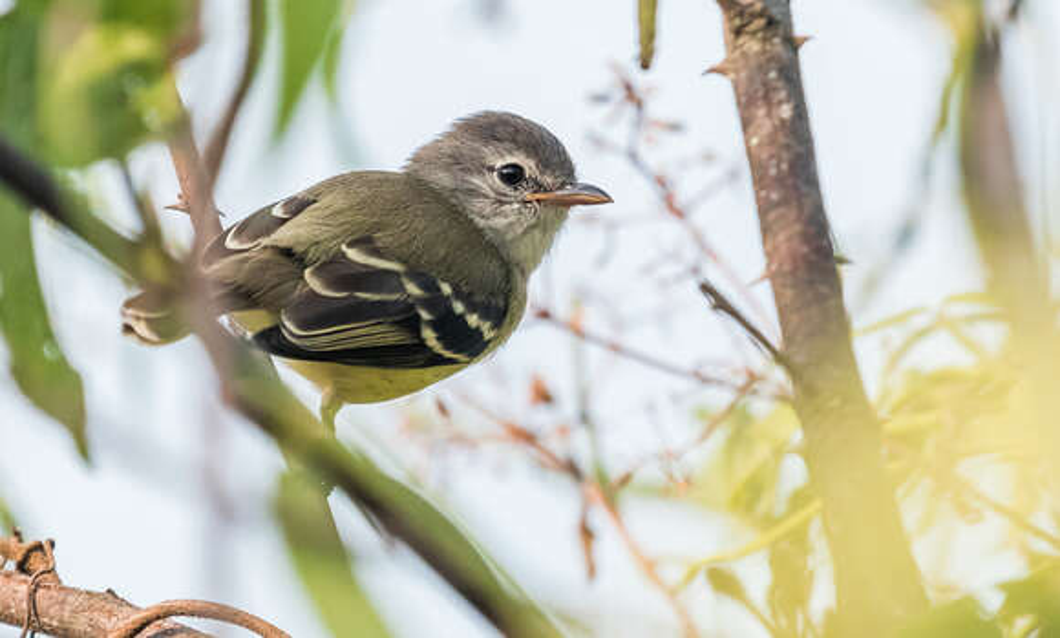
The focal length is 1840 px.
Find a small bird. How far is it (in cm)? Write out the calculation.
Position in the image: (393, 262)
Opposite edges: (148, 342), (591, 185)
Size in pixels = √((591 - 148)² + (342 - 185)²) = 470 px
Physical size ≈ 9.3 cm
Depth = focal length · physical size / size in pixels = 1840 · 9.3 / 470 = 36.4 cm
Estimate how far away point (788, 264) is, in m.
0.232
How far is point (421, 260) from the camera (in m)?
0.370
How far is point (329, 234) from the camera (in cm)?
35.4
